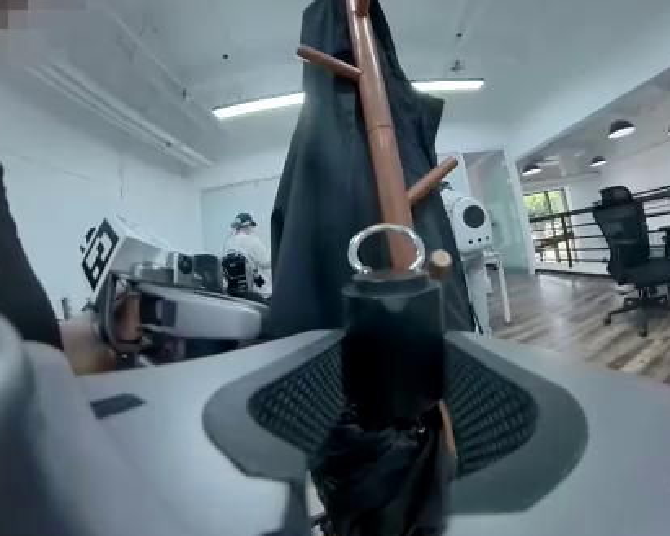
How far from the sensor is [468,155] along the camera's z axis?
11.174 feet

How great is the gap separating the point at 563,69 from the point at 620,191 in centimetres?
204.6

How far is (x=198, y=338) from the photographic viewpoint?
0.179 meters

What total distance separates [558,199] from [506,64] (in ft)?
8.524

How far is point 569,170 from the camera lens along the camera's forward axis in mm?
2793

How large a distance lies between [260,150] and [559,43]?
15.454 feet

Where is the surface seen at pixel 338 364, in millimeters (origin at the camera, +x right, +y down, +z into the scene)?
(0, 38, 99)

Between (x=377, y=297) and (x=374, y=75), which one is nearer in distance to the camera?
(x=377, y=297)

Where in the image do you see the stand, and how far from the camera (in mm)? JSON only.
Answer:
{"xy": [374, 131], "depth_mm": 253}

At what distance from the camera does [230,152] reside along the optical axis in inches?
150.06

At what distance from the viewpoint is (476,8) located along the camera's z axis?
5.185ft

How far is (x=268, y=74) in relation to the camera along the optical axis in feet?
9.466

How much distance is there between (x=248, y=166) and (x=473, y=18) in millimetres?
3916

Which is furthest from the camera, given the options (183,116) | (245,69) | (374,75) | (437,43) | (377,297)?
(183,116)

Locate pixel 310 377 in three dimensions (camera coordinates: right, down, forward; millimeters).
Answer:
(-9, 36, 83)

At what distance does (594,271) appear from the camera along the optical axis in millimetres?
2307

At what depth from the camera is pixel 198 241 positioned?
13.159 ft

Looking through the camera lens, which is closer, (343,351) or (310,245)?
(343,351)
